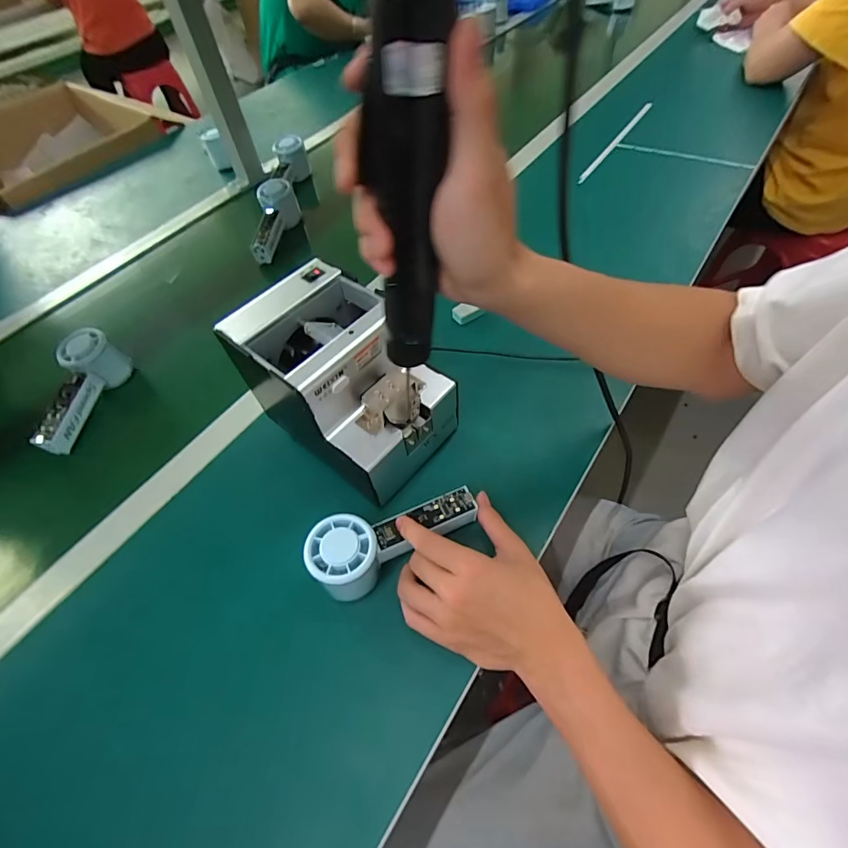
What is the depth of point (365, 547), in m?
0.354
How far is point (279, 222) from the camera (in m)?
0.695
